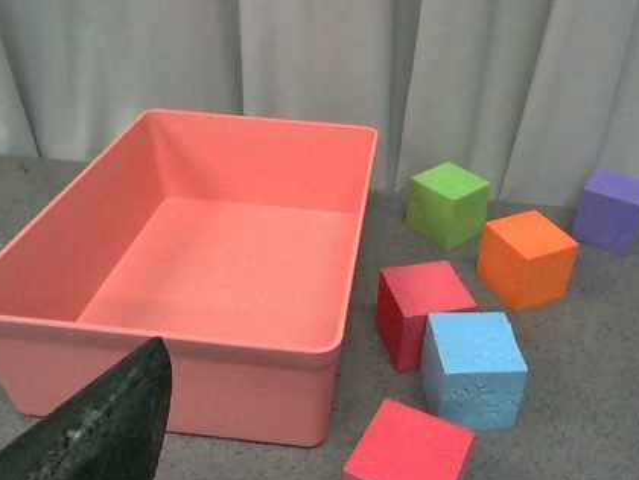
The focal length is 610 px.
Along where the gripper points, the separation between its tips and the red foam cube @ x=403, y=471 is 15 centimeters.
